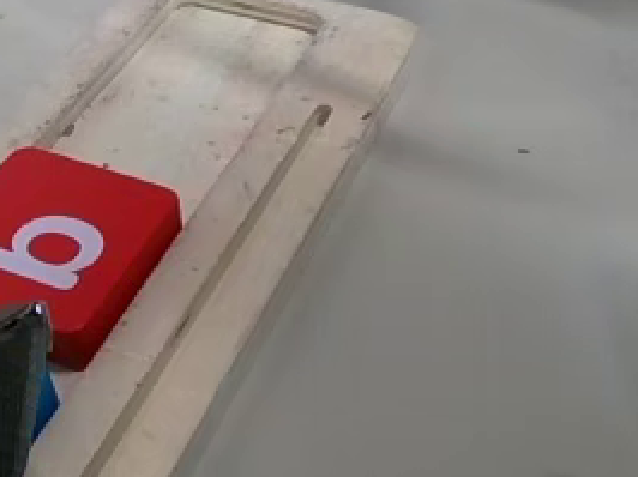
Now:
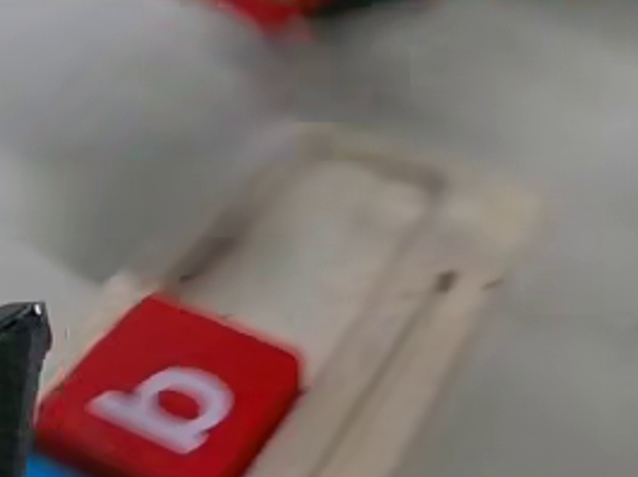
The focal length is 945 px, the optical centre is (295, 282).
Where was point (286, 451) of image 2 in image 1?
[166, 285]
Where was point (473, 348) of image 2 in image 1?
[350, 178]
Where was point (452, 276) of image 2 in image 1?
[327, 111]
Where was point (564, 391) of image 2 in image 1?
[439, 212]
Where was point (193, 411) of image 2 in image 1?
[69, 253]
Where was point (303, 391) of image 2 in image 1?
[181, 228]
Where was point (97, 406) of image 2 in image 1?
out of view
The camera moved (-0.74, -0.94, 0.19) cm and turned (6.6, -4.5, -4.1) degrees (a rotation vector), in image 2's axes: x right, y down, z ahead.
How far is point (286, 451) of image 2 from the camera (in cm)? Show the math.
Same point in image 1: (166, 285)
Lens distortion: small
With the camera's turn undone = (166, 285) rotated by (-6.6, 4.5, 4.1) degrees = (237, 387)
Disparity in y = 387 - 451 = -64 px
Pixels from centre = 387 - 282 = 105 px
Depth = (focal length × move down - pixels from centre × move ahead) / disparity = (945 × (-0.94) - 105 × 0.19) / (-64) = (-888.3 - 19.95) / (-64) = -908.25 / (-64) = 14.2 cm
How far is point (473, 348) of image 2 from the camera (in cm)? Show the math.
Same point in image 1: (350, 178)
Lens distortion: small
With the camera's turn undone = (350, 178) rotated by (-6.6, 4.5, 4.1) degrees = (428, 294)
Disparity in y = 294 - 348 = -54 px
Pixels from centre = 294 - 282 = 12 px
Depth = (focal length × move down - pixels from centre × move ahead) / disparity = (945 × (-0.94) - 12 × 0.19) / (-54) = (-888.3 - 2.28) / (-54) = -890.58 / (-54) = 16.5 cm
